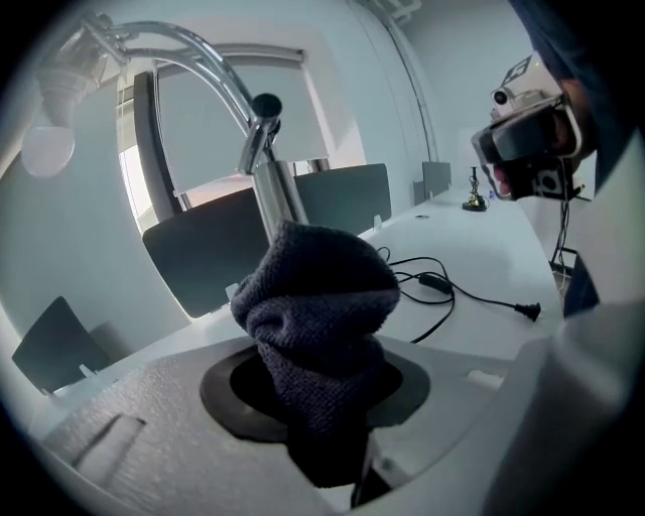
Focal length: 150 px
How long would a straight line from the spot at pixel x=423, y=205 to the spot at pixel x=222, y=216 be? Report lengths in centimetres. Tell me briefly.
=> About 101.1 cm.
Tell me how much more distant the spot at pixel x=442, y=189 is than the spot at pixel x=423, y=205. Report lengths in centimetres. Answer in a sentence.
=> The gap is 19.9 cm.
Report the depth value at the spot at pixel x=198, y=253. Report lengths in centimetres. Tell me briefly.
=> Approximately 28.6 cm.
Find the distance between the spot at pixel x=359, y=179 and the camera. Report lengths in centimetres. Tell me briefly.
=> Roughly 48.7 cm from the viewpoint.
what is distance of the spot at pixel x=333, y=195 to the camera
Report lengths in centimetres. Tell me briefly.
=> Estimated at 44.4 cm.
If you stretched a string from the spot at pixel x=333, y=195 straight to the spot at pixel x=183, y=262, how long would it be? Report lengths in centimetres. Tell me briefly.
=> Estimated: 43.3 cm.
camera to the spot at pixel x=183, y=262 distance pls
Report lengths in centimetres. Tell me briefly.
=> Approximately 27.0 cm.
